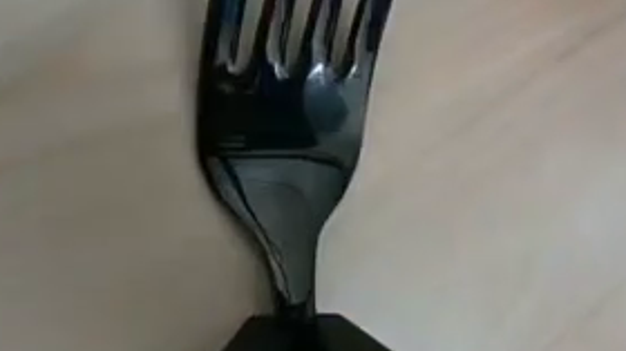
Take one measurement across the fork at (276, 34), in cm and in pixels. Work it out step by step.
True size ≈ 2.4 cm
Endpoints: (208, 15), (373, 63)
Apparent size = √((373 − 208)² + (63 − 15)²) = 172 px
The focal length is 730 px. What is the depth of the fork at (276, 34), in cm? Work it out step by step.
Distance = focal length × true size / apparent size = 730 × 2.4 / 172 = 10.2 cm
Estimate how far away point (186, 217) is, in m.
0.104
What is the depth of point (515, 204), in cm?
12.5
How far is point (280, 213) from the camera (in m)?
0.100
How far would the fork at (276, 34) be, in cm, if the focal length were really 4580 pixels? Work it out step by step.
Distance = focal length × true size / apparent size = 4580 × 2.4 / 172 = 63.9 cm
